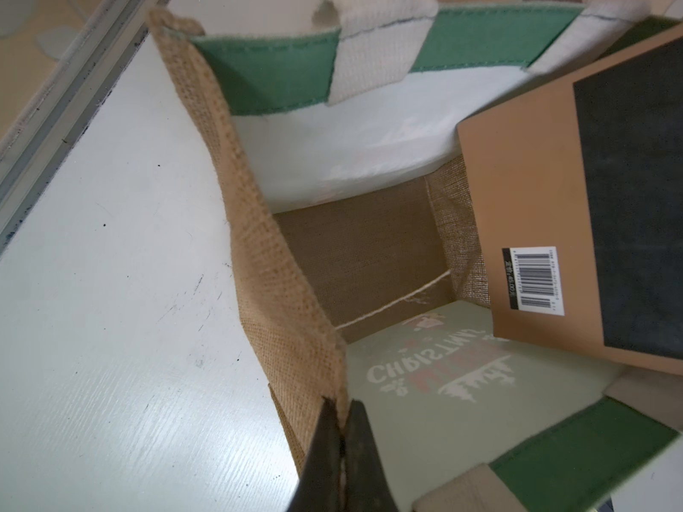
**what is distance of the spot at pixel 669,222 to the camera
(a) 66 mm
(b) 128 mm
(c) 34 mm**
b

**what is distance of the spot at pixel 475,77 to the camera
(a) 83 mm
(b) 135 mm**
b

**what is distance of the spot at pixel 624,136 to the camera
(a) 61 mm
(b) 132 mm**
b

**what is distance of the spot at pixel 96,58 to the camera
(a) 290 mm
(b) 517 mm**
a

